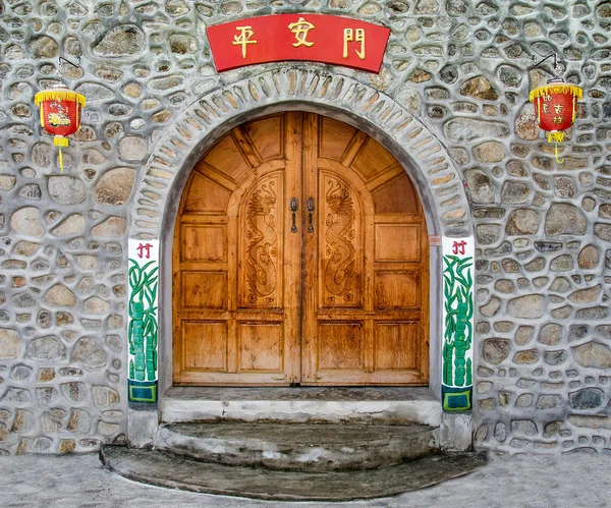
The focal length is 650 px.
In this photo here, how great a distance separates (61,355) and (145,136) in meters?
1.53

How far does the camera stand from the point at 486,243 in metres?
4.18

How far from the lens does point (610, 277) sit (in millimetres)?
4211

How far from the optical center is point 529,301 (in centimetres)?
421

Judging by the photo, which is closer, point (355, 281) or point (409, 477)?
point (409, 477)

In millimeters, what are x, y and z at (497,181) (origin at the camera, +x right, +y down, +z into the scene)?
(1238, -466, 4164)

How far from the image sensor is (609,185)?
4.18m

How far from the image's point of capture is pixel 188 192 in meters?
4.47

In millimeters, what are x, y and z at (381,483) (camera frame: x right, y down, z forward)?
(440, 1330, 3746)

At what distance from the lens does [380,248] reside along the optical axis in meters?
4.52

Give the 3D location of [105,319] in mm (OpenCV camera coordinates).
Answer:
(-1301, 424, 4195)

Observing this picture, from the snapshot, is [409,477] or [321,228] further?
[321,228]

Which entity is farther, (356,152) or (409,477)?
(356,152)

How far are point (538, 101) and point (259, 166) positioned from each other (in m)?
1.85

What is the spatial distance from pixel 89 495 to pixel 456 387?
90.5 inches

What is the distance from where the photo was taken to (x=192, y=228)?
4.49 meters

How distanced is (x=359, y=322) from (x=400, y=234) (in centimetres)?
68

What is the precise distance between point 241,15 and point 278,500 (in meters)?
2.93

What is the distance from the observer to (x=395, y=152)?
427cm

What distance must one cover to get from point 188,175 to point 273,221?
0.66 m

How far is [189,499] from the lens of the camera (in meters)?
3.54
